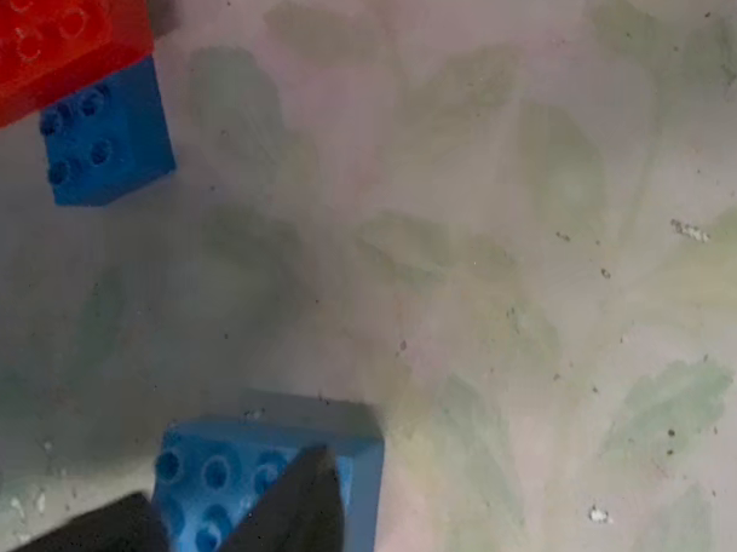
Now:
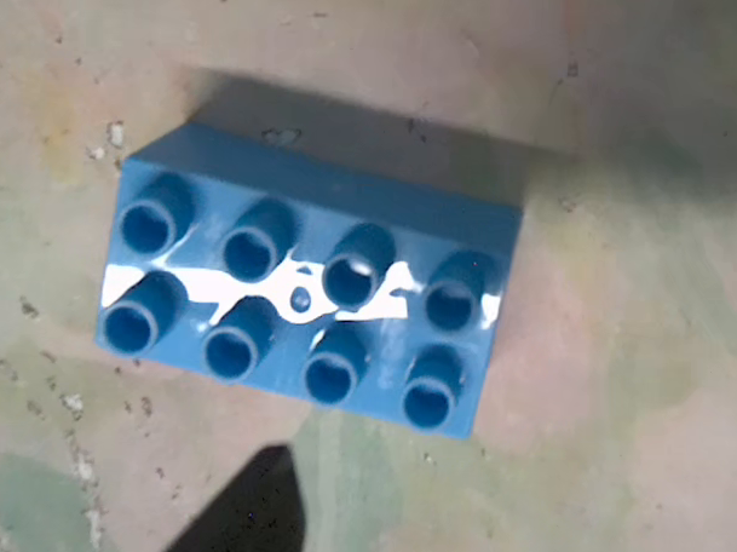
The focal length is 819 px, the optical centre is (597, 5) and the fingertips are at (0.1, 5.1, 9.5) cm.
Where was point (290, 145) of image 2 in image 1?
[258, 419]
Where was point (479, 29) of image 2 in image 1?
[353, 329]
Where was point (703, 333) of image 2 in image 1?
[499, 513]
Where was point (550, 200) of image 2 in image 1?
[398, 431]
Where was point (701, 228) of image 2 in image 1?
[487, 436]
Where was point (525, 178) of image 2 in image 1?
[383, 419]
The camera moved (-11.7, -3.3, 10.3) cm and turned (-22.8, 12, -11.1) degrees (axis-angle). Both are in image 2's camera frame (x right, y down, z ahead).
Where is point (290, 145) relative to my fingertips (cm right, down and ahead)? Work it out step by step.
Match in image 1: (258, 419)
Lens distortion: small
Corrected for the turn = (258, 419) rotated by (22.8, -12, 11.1) degrees = (35, 1)
Disparity in x = 35 − 290 = -255 px
Pixels from centre = 35 − 597 = -562 px
Depth = (focal length × move right − pixels from centre × move ahead) / disparity = (819 × (-11.7) − (-562) × 10.3) / (-255) = (-9582.3 − (-5788.6)) / (-255) = -3793.7 / (-255) = 14.9 cm
Right of the camera = (x − centre x) × depth / focal length = (290 − 597) × 14.9 / 819 = -5.6 cm
Down from the camera = (y − centre y) × depth / focal length = (145 − 5) × 14.9 / 819 = 2.5 cm
Offset = (right, down, depth) − fingertips = (-5.6, 2.5, 14.9) − (0.1, 5.1, 9.5) = (-5.7, -2.6, 5.4) cm
Between the fingers? no
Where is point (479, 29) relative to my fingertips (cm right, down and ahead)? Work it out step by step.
Match in image 1: (353, 329)
Lens distortion: small
Corrected for the turn = (353, 329) rotated by (22.8, -12, 11.1) degrees = (143, -69)
Disparity in x = 143 − 479 = -336 px
Pixels from centre = 143 − 597 = -454 px
Depth = (focal length × move right − pixels from centre × move ahead) / disparity = (819 × (-11.7) − (-454) × 10.3) / (-336) = (-9582.3 − (-4676.2)) / (-336) = -4906.1 / (-336) = 14.6 cm
Right of the camera = (x − centre x) × depth / focal length = (479 − 597) × 14.6 / 819 = -2.1 cm
Down from the camera = (y − centre y) × depth / focal length = (29 − 5) × 14.6 / 819 = 0.4 cm
Offset = (right, down, depth) − fingertips = (-2.1, 0.4, 14.6) − (0.1, 5.1, 9.5) = (-2.2, -4.7, 5.1) cm
Between the fingers? no
